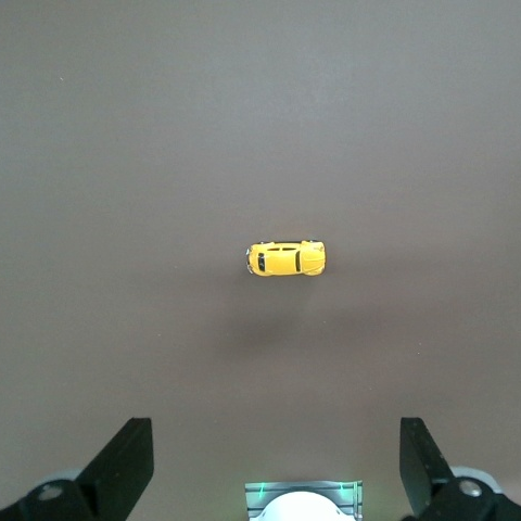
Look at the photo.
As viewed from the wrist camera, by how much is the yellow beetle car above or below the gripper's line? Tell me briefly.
Around 1.4in up, I think.
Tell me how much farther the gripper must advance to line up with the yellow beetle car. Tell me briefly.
The yellow beetle car is 16.2in ahead.
